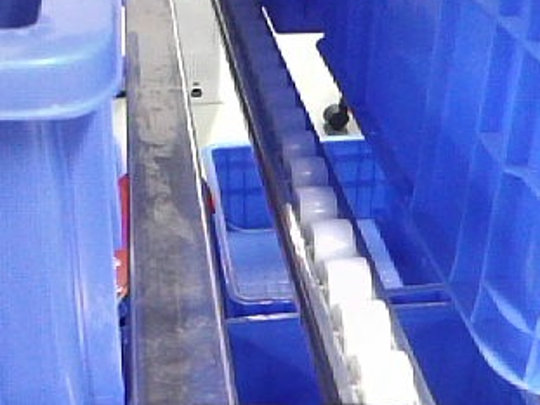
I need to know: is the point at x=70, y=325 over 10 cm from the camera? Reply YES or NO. YES
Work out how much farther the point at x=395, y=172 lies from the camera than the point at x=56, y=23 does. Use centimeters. 29.1 cm
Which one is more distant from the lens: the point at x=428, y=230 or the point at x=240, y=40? The point at x=240, y=40
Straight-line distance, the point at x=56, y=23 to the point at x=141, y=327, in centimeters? 15.6 cm
